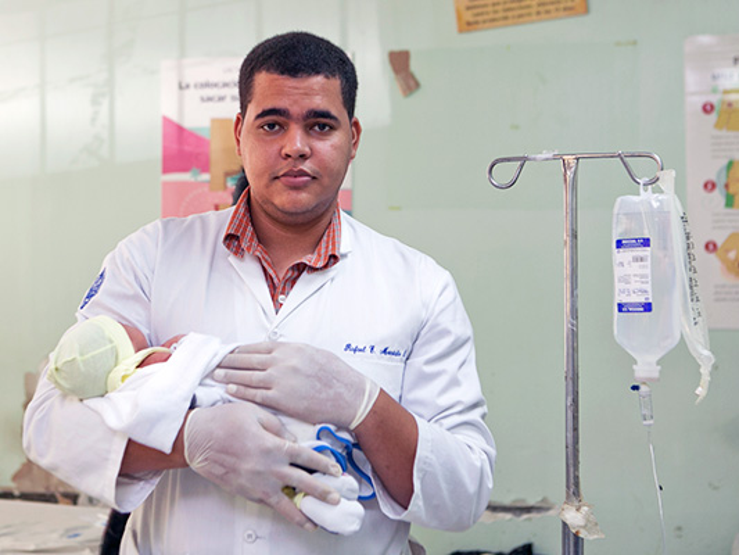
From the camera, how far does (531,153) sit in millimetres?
2120

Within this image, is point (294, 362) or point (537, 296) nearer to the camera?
point (294, 362)

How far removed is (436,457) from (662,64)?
1.54 m

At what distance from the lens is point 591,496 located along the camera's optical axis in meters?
2.07

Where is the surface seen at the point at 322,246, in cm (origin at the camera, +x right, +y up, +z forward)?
(-8, 6, 128)

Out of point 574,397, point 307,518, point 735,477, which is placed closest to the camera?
point 307,518

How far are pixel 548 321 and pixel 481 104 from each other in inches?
27.0

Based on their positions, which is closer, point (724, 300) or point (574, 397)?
point (574, 397)

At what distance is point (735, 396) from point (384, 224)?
3.74ft

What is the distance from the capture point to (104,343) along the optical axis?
3.33ft

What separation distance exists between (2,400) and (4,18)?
127 centimetres

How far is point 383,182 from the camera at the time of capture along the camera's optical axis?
2.19 metres

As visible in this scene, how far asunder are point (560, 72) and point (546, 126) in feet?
0.54

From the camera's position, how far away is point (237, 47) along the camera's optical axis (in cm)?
225

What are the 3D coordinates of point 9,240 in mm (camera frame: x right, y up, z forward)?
(-1200, 122, 2376)

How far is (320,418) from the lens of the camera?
1038mm

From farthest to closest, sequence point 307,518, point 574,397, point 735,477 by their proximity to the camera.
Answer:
1. point 735,477
2. point 574,397
3. point 307,518

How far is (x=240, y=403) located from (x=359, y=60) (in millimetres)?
1437

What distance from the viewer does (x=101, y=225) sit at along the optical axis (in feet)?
7.62

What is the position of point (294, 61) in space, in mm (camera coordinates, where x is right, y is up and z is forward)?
(-127, 367, 1205)

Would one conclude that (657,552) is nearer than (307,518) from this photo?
No

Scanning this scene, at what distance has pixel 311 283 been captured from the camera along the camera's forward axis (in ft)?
4.09

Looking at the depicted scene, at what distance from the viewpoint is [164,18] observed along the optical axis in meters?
2.29
